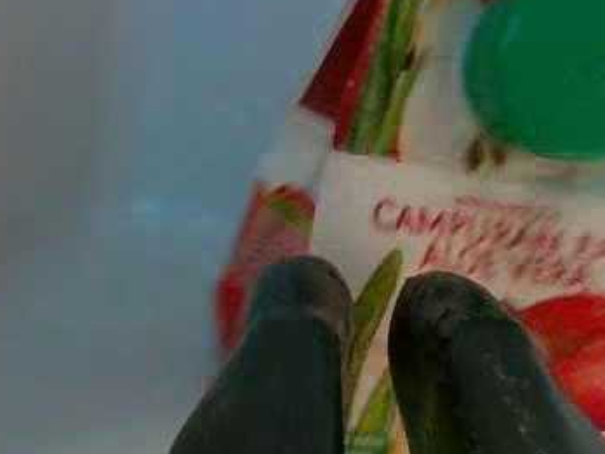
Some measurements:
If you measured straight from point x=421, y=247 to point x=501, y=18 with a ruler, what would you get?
Point x=421, y=247 and point x=501, y=18 sit about 0.038 metres from each other.
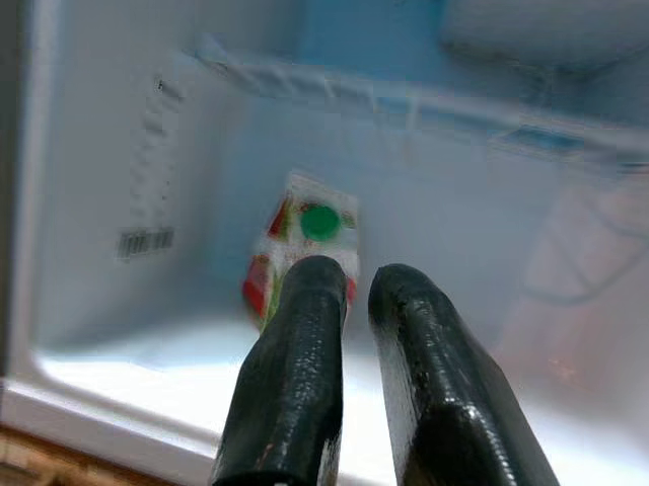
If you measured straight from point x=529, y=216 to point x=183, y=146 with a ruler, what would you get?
Point x=529, y=216 and point x=183, y=146 sit about 0.297 metres from each other.
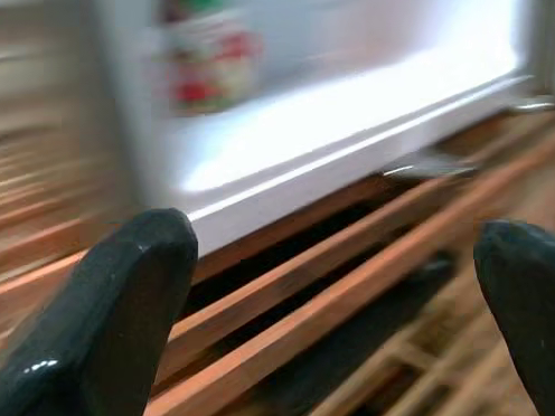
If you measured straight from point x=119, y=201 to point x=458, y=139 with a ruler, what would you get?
Point x=119, y=201 and point x=458, y=139 sit about 0.283 metres from each other.
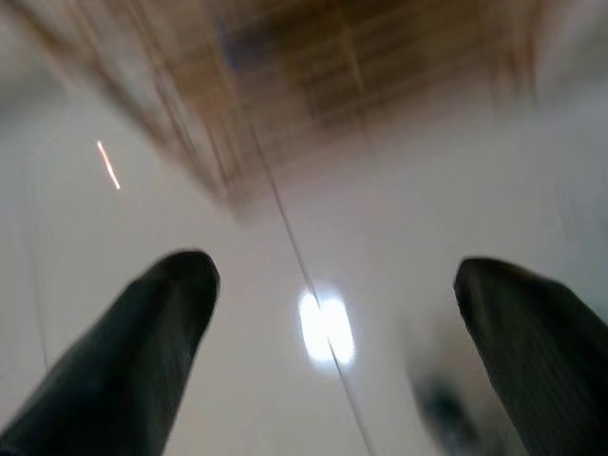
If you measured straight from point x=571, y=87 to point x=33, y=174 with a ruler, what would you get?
Point x=571, y=87 and point x=33, y=174 sit about 1.274 metres from each other.
